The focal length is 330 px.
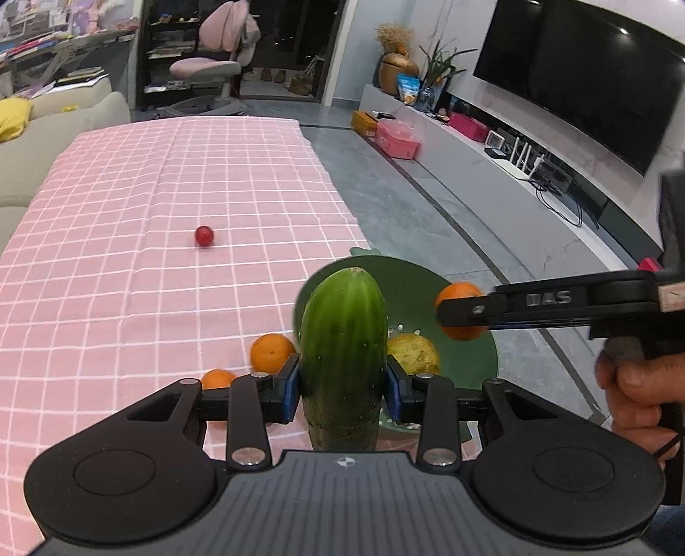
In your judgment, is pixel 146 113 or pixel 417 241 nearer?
pixel 417 241

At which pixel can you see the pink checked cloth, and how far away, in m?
(125, 211), 0.445 m

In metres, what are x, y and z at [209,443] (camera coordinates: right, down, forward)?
(-0.118, 0.145, 0.243)

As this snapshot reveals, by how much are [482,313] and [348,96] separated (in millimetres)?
3072

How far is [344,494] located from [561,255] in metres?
1.49

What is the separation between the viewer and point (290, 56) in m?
3.28

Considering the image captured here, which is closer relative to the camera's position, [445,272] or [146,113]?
[445,272]

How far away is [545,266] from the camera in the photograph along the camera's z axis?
4.173 ft

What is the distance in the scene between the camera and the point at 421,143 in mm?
1966

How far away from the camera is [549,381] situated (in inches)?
35.25

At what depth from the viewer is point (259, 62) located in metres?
3.21

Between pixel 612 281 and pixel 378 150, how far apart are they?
6.933 feet

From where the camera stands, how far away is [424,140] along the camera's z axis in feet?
6.37

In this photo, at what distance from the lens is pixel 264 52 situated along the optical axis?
313.9 centimetres

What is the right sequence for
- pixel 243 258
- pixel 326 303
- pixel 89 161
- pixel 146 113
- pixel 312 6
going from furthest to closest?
pixel 312 6, pixel 146 113, pixel 89 161, pixel 243 258, pixel 326 303

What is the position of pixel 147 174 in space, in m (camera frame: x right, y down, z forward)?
(-0.381, -0.203, 0.533)

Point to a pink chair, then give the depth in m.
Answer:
[222,67], 1.630 m

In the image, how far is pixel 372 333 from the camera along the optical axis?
105mm

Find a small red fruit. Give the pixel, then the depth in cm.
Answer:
(204, 235), 41.4 cm

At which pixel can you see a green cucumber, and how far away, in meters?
(343, 342), 0.104 meters

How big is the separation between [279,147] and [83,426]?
68.8 centimetres

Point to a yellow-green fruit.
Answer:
[413,352]
